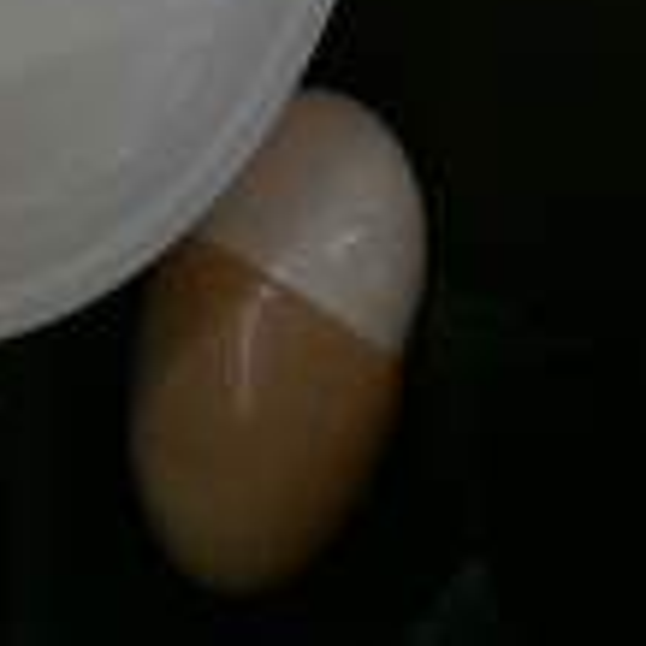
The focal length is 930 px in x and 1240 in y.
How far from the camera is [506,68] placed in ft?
0.568

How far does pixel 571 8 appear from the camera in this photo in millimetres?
174

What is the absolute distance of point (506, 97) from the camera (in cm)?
17.3

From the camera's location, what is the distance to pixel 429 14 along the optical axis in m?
0.170

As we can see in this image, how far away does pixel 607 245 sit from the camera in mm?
178

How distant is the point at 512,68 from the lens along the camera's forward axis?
0.568 feet

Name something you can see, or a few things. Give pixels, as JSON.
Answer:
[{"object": "egg", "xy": [275, 334]}]

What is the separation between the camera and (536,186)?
0.175 metres
